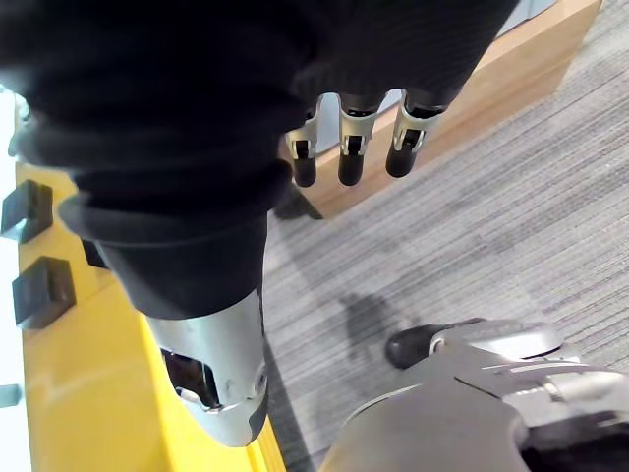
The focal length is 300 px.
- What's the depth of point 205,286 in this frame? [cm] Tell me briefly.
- Measured from the camera, point 205,286 is 6.2 centimetres away.
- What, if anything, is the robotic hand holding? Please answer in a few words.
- Nothing visible.
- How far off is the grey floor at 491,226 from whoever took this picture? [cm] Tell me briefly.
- The grey floor at 491,226 is at a depth of 58.3 centimetres.
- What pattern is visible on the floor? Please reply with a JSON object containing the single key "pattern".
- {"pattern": "thin streaky stripes"}
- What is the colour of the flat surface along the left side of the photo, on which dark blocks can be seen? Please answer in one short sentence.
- The surface is yellow.
